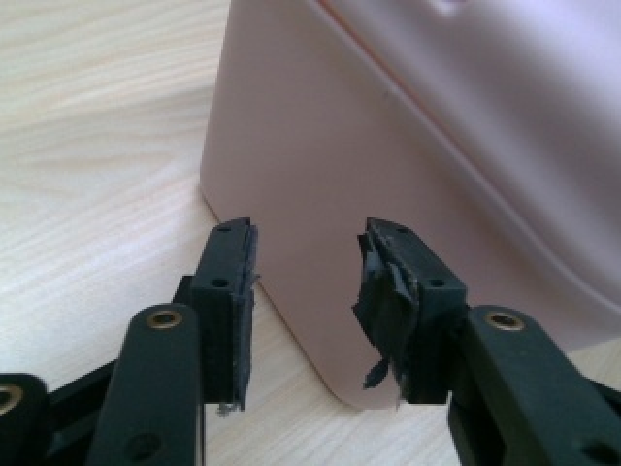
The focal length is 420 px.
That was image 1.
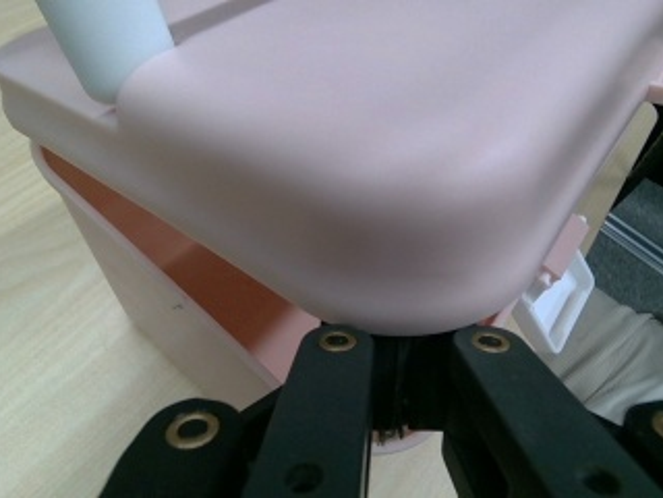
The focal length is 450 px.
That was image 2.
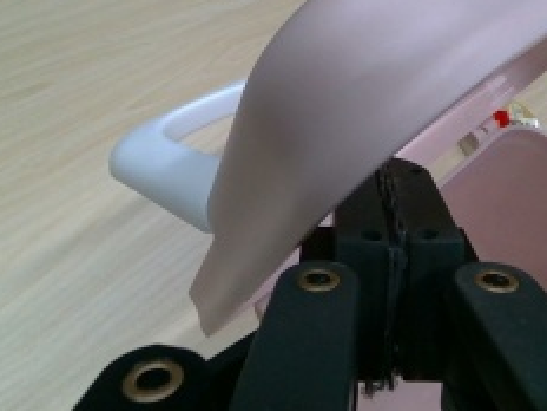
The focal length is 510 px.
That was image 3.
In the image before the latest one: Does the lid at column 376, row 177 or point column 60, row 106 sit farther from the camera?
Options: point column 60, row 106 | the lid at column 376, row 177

point column 60, row 106

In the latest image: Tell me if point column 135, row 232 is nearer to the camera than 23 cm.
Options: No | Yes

No

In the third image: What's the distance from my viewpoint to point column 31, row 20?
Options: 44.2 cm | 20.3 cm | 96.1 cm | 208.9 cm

44.2 cm

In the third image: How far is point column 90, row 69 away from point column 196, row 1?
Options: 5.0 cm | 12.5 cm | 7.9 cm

12.5 cm

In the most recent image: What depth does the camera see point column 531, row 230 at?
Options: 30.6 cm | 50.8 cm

30.6 cm

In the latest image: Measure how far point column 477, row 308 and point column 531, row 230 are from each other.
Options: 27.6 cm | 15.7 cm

27.6 cm

